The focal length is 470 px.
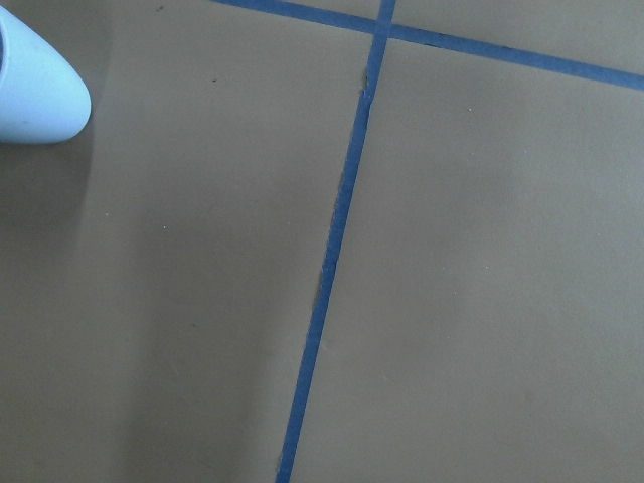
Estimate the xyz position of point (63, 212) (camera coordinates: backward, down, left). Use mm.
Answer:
(-339, -20, 189)

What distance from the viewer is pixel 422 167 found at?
1.085 feet

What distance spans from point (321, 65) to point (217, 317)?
195 millimetres

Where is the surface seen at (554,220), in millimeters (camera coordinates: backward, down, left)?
(-329, -13, -164)

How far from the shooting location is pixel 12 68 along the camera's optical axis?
0.770 ft

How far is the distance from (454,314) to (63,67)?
309 millimetres

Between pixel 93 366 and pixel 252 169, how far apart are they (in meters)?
0.186

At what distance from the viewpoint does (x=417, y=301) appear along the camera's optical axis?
0.333 meters

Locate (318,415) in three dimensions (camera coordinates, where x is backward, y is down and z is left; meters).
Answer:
(-0.337, 0.127, 0.003)

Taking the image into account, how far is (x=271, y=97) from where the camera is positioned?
0.333 m

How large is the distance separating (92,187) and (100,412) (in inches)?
6.49

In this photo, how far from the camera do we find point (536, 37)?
0.326 meters

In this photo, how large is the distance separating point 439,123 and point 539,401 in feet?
0.694

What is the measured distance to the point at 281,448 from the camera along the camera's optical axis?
339mm

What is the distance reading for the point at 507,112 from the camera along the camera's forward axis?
32.8cm

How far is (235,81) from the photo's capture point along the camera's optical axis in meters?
0.333

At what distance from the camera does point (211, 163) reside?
1.099 ft

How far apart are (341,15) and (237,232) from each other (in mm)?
171
